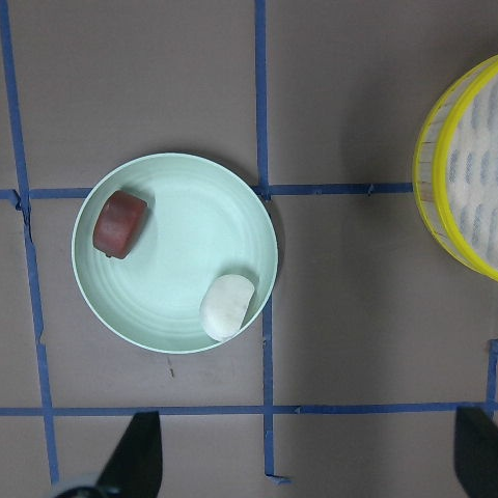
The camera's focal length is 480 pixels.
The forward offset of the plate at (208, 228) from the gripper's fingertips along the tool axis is 0.34 m.
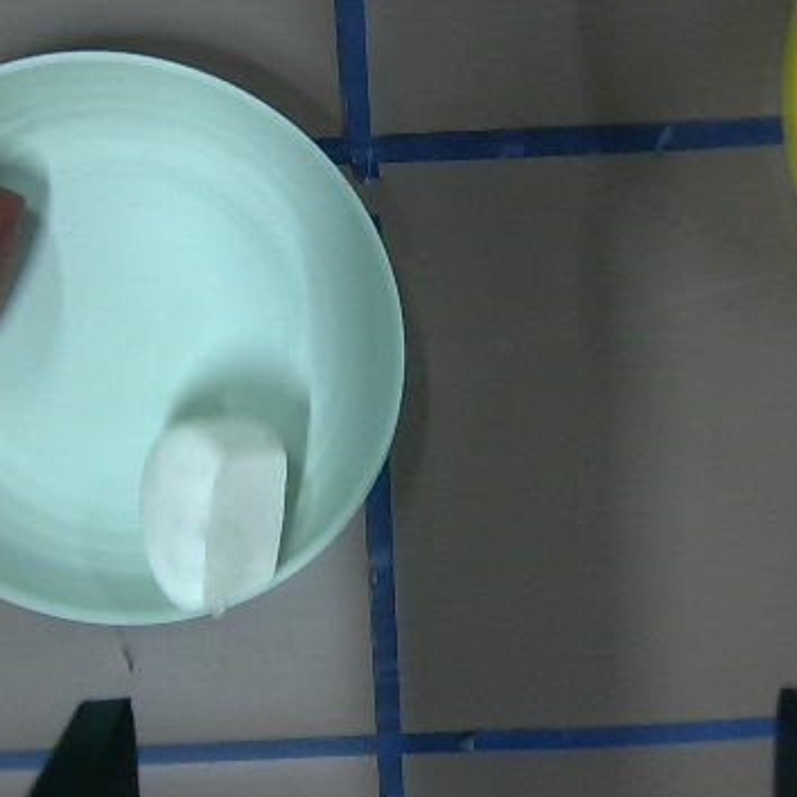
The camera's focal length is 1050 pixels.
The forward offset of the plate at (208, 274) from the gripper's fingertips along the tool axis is 0.22 m.
